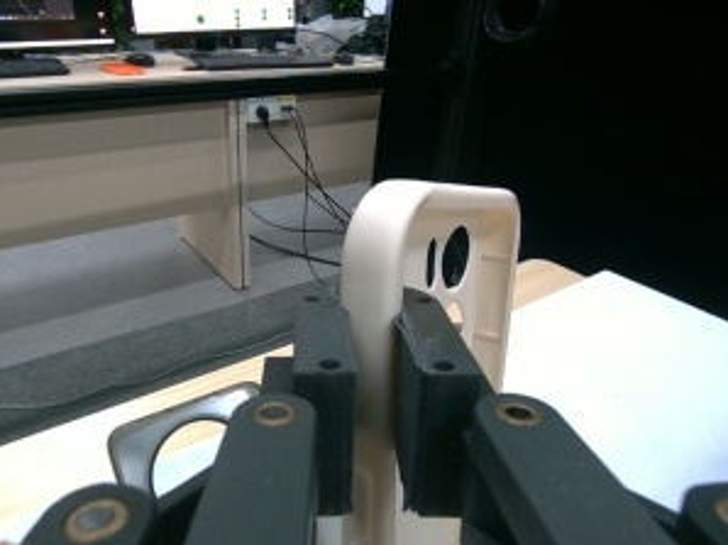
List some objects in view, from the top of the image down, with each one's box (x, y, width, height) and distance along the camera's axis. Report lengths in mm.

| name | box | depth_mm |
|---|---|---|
| black keyboard | [191, 54, 141, 17] | 1614 |
| white power outlet | [247, 95, 49, 30] | 1634 |

